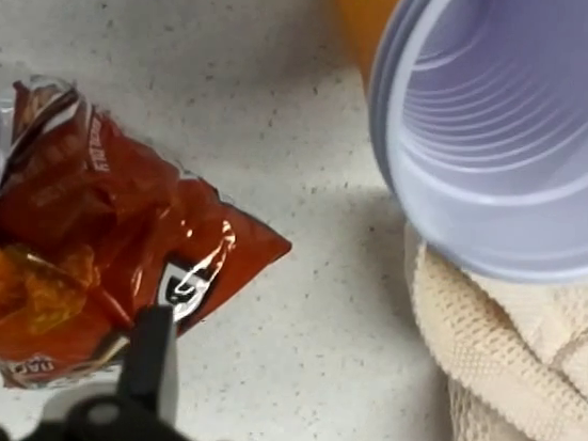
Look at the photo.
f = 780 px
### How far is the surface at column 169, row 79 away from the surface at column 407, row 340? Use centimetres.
16.9 cm.

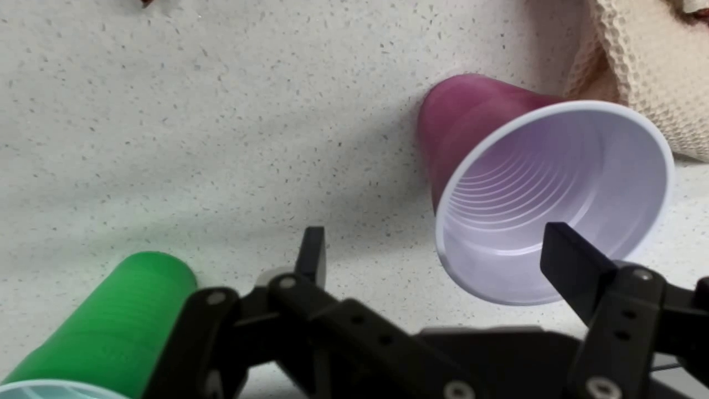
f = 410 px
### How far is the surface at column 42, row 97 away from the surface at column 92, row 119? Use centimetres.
2.8 cm.

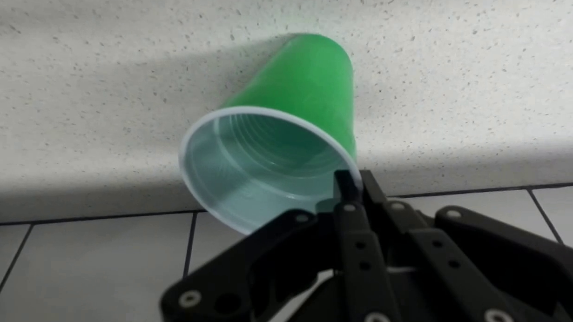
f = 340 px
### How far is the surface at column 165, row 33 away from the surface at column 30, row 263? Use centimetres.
34.6 cm.

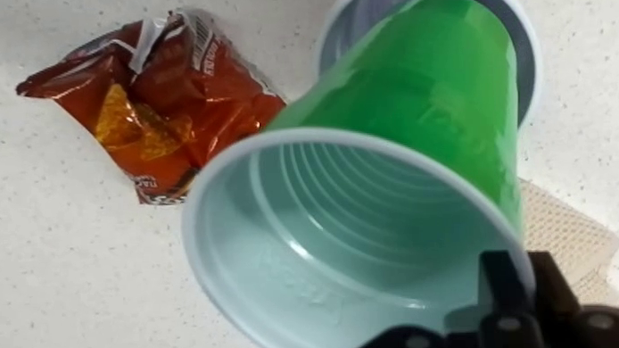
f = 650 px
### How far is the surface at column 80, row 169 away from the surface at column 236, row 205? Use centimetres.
32.1 cm.

